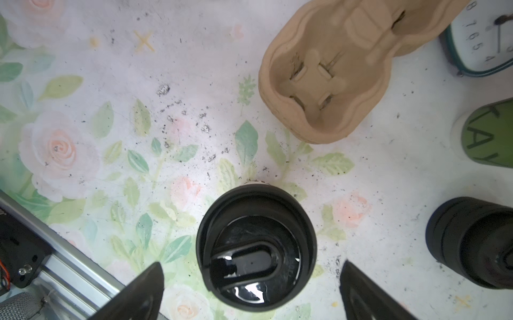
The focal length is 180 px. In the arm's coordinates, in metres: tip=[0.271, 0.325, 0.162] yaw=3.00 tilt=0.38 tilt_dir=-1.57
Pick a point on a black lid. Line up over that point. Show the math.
Black lid: at (255, 241)
Where the gripper would land: (251, 249)
Gap right in the image ≈ 0.002 m
Gap up in the image ≈ 0.004 m
Image right, in the arm's axes = (cos(yaw), sin(yaw)) = (cos(3.00), sin(3.00)) = (-0.990, 0.141)
Image up, in the arm's axes = (-sin(yaw), cos(yaw)) = (-0.141, -0.990)
Move = gap right × image right + gap up × image up = 0.002 × (-0.990, 0.141) + 0.004 × (-0.141, -0.990) = (-0.003, -0.004) m
Goal = tip + move = (0.271, 0.325) + (-0.003, -0.004) = (0.268, 0.321) m
Length of the move = √((-0.003)² + (-0.004)²) = 0.005 m
Lined up to begin with (within 0.02 m)? 0.005 < 0.02, so yes
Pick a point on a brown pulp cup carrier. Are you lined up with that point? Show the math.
Brown pulp cup carrier: at (326, 67)
Where the gripper would land: (251, 249)
Gap right in the image ≈ 0.079 m
Gap up in the image ≈ 0.146 m
Image right, in the arm's axes = (cos(yaw), sin(yaw)) = (cos(3.00), sin(3.00)) = (-0.990, 0.141)
Image up, in the arm's axes = (-sin(yaw), cos(yaw)) = (-0.141, -0.990)
Move = gap right × image right + gap up × image up = 0.079 × (-0.990, 0.141) + 0.146 × (-0.141, -0.990) = (-0.099, -0.133) m
Goal = tip + move = (0.271, 0.325) + (-0.099, -0.133) = (0.172, 0.192) m
Length of the move = √((-0.099)² + (-0.133)²) = 0.166 m
Lined up (within 0.02 m)? 0.166 ≥ 0.02, so no
